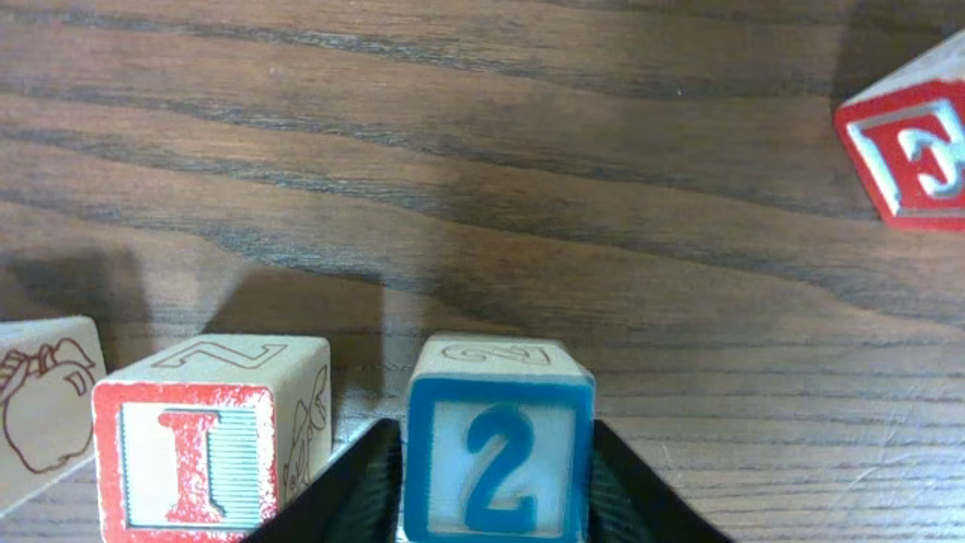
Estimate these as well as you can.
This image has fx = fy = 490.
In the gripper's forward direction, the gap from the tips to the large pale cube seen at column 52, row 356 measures 0.8 cm.
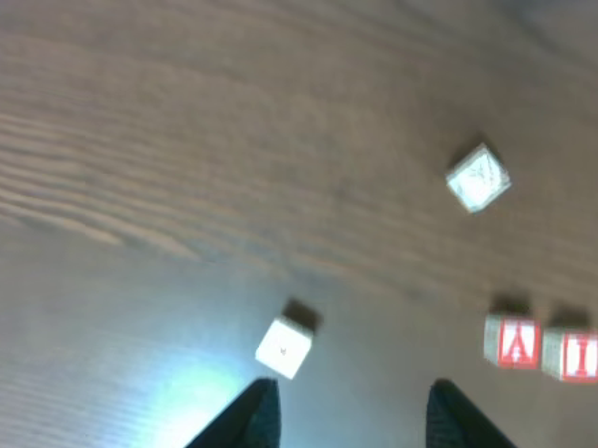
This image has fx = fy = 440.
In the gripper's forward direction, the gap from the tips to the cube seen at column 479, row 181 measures 24.1 cm.
